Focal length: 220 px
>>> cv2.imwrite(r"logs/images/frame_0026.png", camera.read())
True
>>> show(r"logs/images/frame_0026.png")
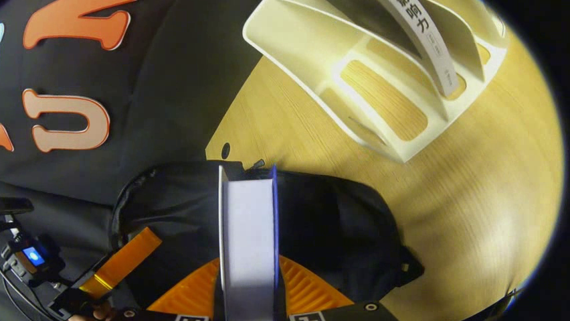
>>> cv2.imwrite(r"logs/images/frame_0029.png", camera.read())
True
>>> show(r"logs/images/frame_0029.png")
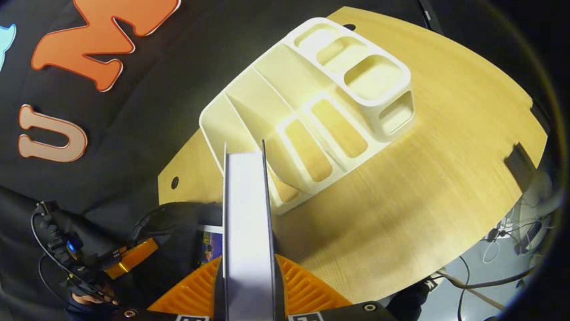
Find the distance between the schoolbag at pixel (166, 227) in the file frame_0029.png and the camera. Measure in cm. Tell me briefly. 35cm from the camera.
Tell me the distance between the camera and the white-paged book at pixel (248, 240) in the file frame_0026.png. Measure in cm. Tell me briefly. That's 12cm.
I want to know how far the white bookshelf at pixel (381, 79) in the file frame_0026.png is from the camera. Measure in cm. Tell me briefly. That's 28cm.
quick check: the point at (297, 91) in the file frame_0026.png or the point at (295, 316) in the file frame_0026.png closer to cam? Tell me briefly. The point at (295, 316) in the file frame_0026.png, it seems.
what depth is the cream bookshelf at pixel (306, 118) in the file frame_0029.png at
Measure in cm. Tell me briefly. Its depth is about 49cm.
